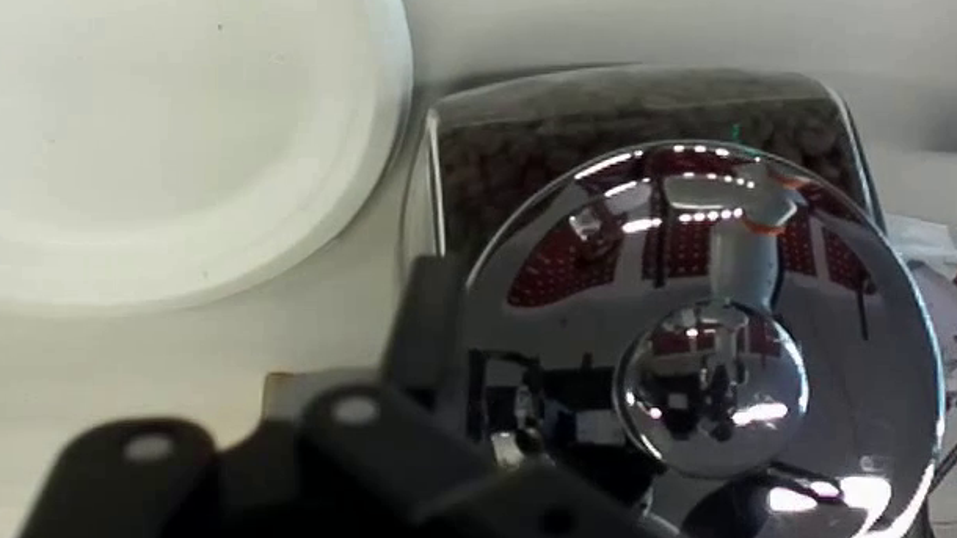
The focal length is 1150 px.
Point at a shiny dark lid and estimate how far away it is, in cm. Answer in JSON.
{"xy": [702, 339], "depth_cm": 28.6}
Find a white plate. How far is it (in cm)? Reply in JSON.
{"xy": [24, 14], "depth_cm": 37.0}
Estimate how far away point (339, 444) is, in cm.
10.9
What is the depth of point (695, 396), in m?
0.284
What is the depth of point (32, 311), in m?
0.430
